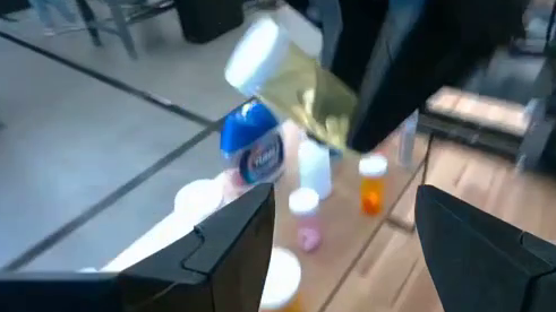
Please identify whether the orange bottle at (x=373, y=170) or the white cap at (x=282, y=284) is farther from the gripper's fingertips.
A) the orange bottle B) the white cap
A) the orange bottle
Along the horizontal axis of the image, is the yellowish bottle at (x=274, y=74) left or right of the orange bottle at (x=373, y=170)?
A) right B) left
B) left
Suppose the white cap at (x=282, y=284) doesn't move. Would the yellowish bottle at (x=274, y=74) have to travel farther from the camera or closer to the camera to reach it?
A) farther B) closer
A) farther
